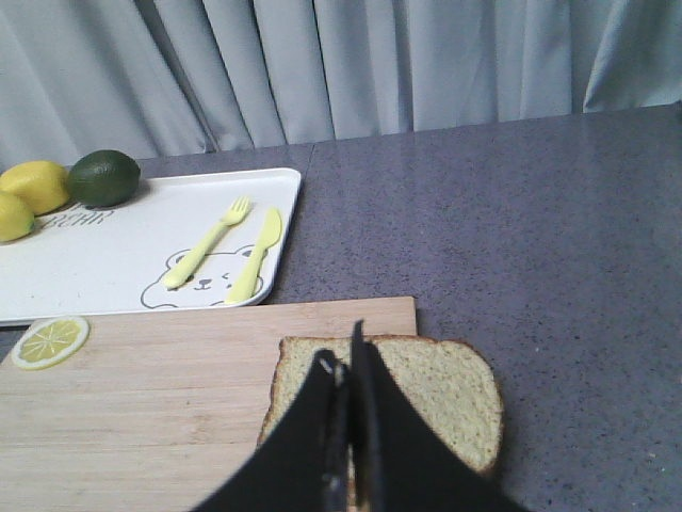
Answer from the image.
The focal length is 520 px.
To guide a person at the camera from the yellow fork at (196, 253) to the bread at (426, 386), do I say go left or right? right
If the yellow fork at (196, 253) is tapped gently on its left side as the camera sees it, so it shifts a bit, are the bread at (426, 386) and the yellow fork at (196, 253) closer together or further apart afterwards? closer together
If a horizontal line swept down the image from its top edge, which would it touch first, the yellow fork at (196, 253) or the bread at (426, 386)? the yellow fork
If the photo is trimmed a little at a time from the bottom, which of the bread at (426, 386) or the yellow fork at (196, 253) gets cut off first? the bread
